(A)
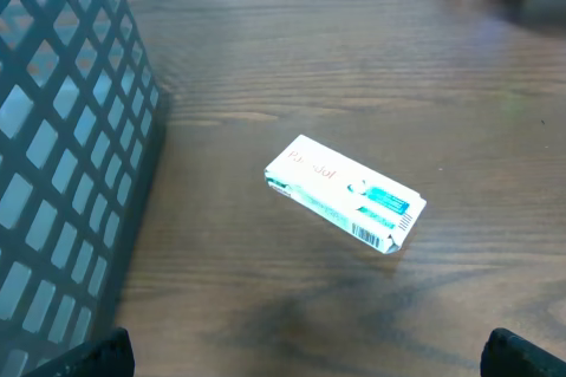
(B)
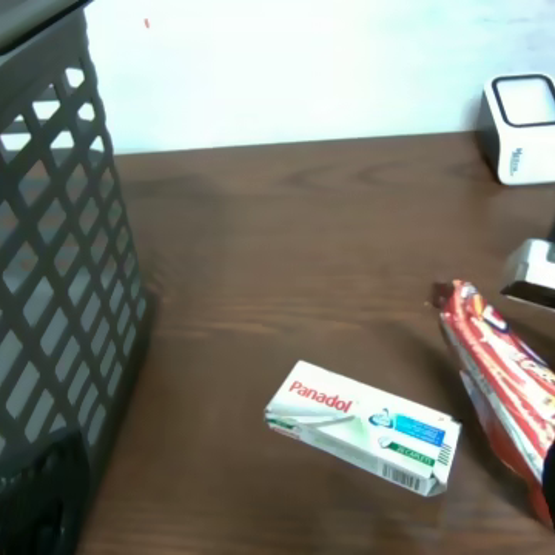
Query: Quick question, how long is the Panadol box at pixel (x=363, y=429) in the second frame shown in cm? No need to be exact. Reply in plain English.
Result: Somewhere around 13 centimetres.
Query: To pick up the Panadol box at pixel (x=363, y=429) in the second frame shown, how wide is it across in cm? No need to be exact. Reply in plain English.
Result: 5 centimetres, roughly.
